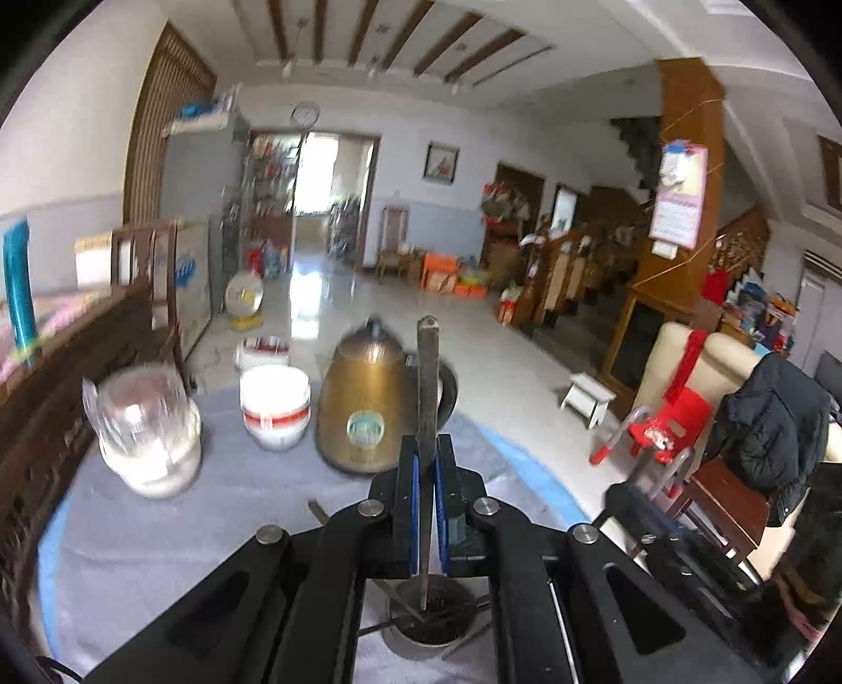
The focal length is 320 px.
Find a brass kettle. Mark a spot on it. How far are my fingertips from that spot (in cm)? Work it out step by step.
Where the fingertips would meet: at (419, 446), depth ~ 13.1 cm
Brass kettle: at (369, 388), depth ~ 41.5 cm
Ahead = object depth - fingertip depth = 41.5 - 13.1 = 28.4 cm
Right of the fingertips ~ -6.5 cm
Down from the fingertips ~ 0.0 cm
Distance = sqrt(ahead**2 + right**2 + down**2) = sqrt(28.4**2 + (-6.5)**2 + 0.0**2) = 29.1 cm
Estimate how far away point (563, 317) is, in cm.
293.0
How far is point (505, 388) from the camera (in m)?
2.076
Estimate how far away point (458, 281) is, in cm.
420.0
